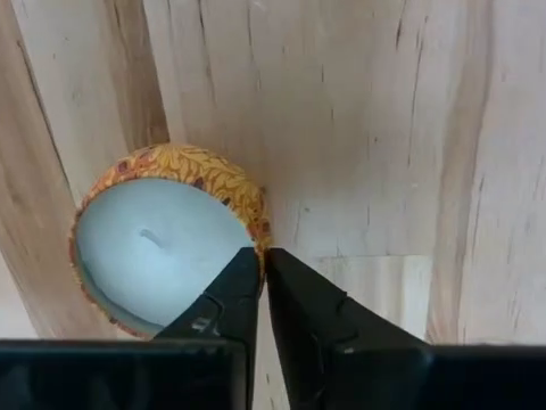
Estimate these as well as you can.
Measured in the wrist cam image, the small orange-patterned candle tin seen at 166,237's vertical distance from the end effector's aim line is 0.5 centimetres up.
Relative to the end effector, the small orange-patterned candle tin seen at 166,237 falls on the left.
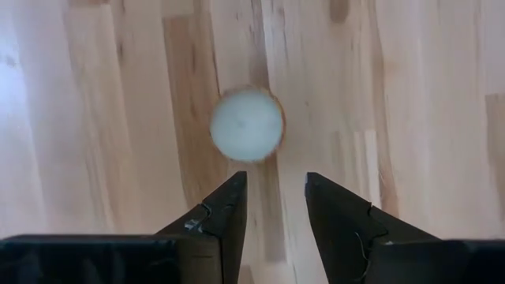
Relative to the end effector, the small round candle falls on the left.
